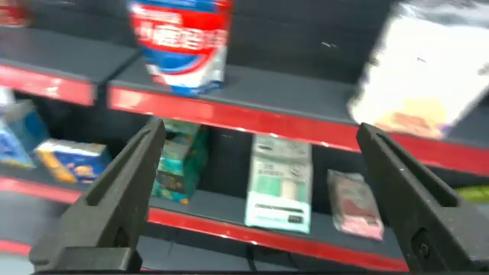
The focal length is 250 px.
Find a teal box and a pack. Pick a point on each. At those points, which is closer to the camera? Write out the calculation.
Teal box: pixel (24, 132), depth ~ 62.4 cm
Pack: pixel (180, 27), depth ~ 35.2 cm
Depths: 35.2 < 62.4
Closer to the camera: pack
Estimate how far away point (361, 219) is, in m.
0.68
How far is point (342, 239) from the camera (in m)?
0.67
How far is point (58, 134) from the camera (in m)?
0.80
